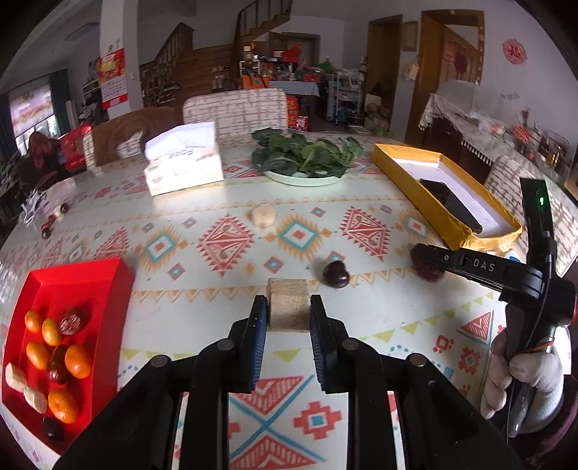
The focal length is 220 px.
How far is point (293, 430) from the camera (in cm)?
12.5
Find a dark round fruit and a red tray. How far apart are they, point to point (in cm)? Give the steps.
Dark round fruit: pixel (336, 274), depth ≈ 20.9 cm
Red tray: pixel (99, 286), depth ≈ 20.2 cm
Offset across the image ≈ 28.6 cm
Depth offset = 20.9 − 20.2 = 0.7 cm
Straight-line distance = √(offset across the image² + depth offset²) = √(28.6² + 0.7²) = 28.6 cm
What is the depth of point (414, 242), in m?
0.28
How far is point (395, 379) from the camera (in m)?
0.06
